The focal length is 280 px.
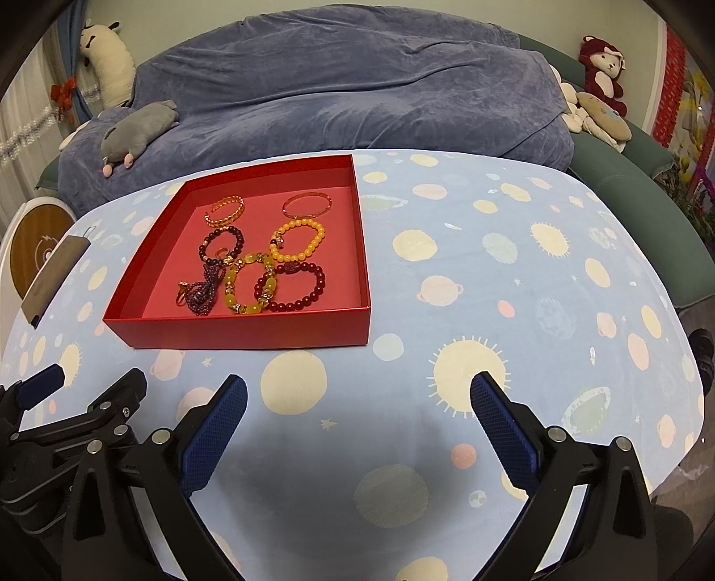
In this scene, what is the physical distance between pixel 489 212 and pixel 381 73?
103.1 cm

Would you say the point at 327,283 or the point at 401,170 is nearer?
the point at 327,283

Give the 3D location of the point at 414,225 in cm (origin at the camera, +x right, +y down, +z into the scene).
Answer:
(6.3, -8.6, 30.3)

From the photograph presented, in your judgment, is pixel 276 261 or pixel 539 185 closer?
pixel 276 261

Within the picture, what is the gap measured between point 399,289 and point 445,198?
0.565ft

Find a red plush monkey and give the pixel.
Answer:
(600, 67)

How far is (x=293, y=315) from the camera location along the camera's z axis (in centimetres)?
17.5

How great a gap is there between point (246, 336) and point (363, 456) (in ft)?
0.396

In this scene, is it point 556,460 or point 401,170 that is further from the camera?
point 401,170

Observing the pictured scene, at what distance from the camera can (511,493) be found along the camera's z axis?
0.459 ft

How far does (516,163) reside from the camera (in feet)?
1.415

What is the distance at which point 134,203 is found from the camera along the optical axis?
1.303ft

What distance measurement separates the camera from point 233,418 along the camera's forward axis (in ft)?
0.285

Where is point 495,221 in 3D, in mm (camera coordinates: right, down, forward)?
(173, -100, 311)

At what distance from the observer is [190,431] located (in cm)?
6.2

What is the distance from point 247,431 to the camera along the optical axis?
0.574 ft

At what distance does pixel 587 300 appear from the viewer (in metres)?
0.238

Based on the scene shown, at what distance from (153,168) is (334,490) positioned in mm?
1111
